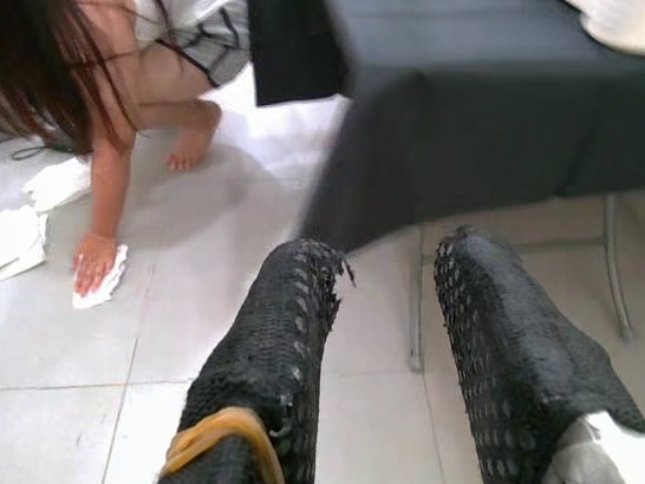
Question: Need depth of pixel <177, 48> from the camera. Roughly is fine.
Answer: 109 cm

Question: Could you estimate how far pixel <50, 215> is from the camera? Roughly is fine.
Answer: 130 cm

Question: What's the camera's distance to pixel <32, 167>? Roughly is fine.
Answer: 142 cm

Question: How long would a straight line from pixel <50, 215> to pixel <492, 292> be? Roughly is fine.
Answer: 145 cm

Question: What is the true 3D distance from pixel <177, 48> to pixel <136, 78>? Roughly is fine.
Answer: 14 cm

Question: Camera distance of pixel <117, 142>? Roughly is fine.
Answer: 104 cm

